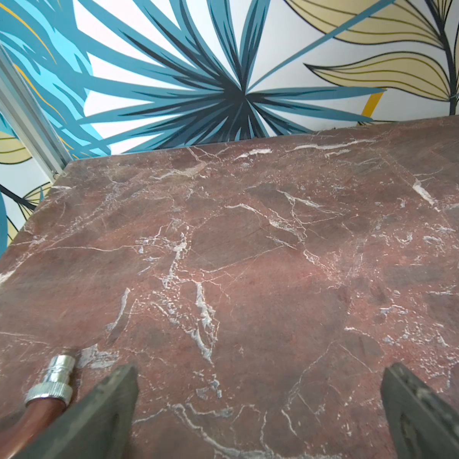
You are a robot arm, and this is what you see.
Judging by the wrist camera, the tool tip reaches alignment with the metal-tipped tube near 51,384 by moving down.
The sideways correction needed to align the end effector with the metal-tipped tube near 51,384 is 135 millimetres to the left.
